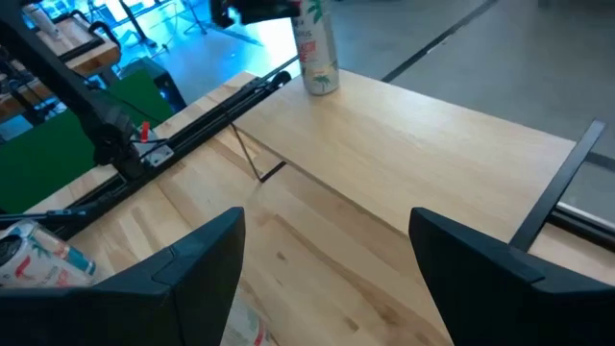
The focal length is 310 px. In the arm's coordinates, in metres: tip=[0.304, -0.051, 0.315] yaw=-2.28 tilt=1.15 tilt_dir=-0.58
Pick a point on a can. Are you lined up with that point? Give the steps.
Can: pixel (317, 53)
Spot straight below the gripper: below the picture
Offset right in the picture ≈ -0.025 m
Offset up in the picture ≈ 0.359 m
Picture right, in the arm's axes = (cos(yaw), sin(yaw)) = (cos(-2.28), sin(-2.28)) = (-0.651, -0.759)
Picture up, in the arm's axes = (-sin(yaw), cos(yaw)) = (0.759, -0.651)
Move = offset right · picture right + offset up · picture up = -0.025 · (-0.651, -0.759) + 0.359 · (0.759, -0.651) = (0.289, -0.215) m
Goal = tip + move = (0.304, -0.051) + (0.289, -0.215) = (0.593, -0.266) m
Length of the move = √(0.289² + (-0.215)²) = 0.360 m
Lined up (within 0.02 m)? 0.360 ≥ 0.02, so no
